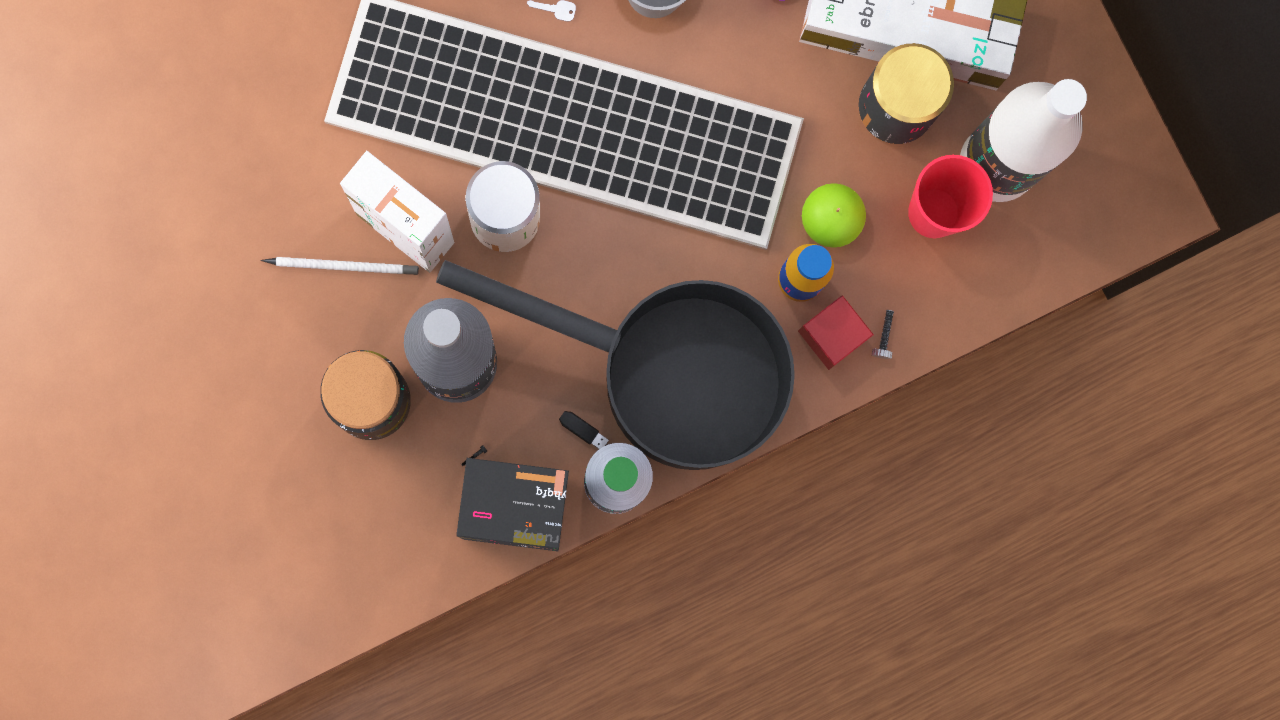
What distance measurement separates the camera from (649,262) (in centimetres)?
219.9

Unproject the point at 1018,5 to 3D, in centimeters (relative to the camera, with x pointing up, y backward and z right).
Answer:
(33.0, -216.3, 35.2)

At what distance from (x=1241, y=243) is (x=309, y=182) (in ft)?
4.09

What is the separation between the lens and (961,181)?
2.16 meters

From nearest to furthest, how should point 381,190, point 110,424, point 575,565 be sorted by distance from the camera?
point 381,190 < point 110,424 < point 575,565

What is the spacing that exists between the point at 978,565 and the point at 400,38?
1042 millimetres

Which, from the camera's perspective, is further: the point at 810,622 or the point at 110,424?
the point at 810,622

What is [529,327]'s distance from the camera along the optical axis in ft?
7.18

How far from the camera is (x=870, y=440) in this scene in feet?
9.25

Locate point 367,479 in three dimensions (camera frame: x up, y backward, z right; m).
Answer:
(-0.112, -2.169, -0.254)

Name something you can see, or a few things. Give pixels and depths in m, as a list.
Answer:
- pen (343,265): 2.179 m
- bottle (451,349): 1.925 m

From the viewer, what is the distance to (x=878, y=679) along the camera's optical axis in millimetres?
2792

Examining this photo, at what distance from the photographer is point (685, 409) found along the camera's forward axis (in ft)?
7.16

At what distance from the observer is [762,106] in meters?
2.21

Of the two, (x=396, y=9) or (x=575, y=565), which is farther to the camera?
(x=575, y=565)

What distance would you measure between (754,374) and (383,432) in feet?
1.16

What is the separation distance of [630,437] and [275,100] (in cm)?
47.0

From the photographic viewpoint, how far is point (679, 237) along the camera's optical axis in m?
2.20
